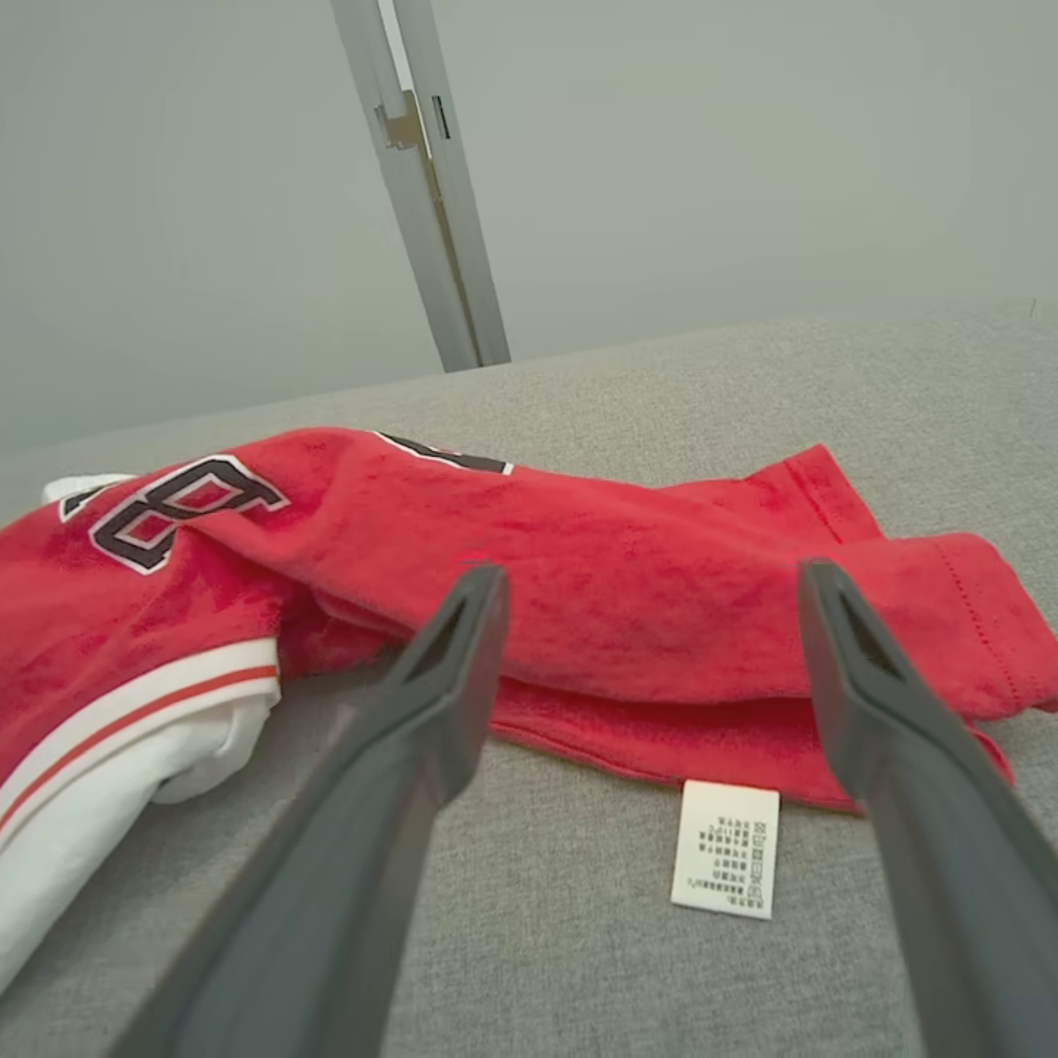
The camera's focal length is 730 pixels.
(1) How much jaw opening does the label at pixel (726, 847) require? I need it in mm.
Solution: 25 mm or so.
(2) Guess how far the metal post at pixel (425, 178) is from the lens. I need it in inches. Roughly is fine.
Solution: Maybe 27 in.
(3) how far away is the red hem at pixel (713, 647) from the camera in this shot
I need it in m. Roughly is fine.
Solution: It's about 0.20 m away.
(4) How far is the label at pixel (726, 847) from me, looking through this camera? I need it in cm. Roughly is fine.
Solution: Maybe 18 cm.
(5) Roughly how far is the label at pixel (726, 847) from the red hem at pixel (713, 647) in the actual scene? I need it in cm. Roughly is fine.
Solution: The distance is about 5 cm.
